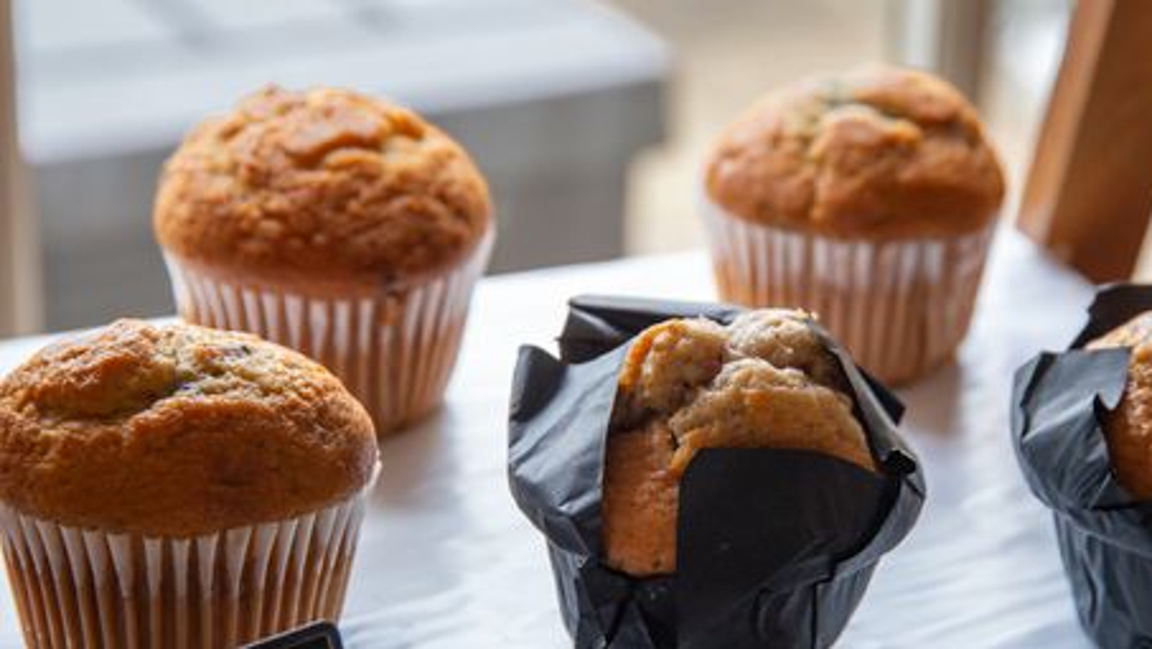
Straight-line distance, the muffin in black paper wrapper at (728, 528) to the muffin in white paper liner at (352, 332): 15cm.
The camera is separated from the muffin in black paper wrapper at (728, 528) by 61cm.
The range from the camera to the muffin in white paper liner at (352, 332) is 72cm.
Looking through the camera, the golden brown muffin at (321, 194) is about 71cm away.
